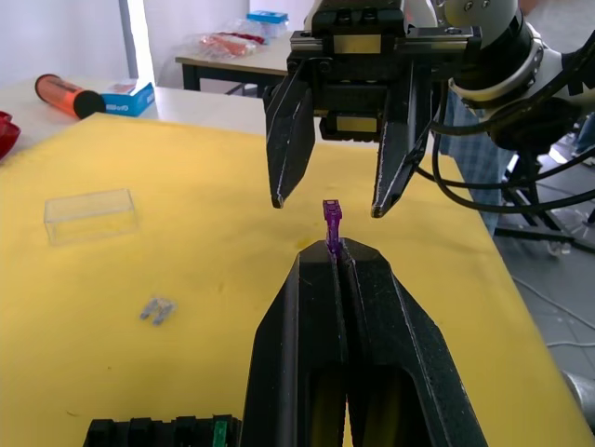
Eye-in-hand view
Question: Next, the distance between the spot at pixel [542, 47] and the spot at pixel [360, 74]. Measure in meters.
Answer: Around 0.187 meters.

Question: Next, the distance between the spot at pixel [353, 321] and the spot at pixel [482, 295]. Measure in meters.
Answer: Around 0.245 meters.

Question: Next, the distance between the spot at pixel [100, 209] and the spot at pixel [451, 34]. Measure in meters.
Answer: Around 0.290 meters.

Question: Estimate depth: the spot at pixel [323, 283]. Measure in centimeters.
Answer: Around 7.2 centimeters.

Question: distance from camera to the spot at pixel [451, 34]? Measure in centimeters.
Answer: Around 14.5 centimeters.

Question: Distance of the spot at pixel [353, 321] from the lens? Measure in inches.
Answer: Around 2.6 inches.

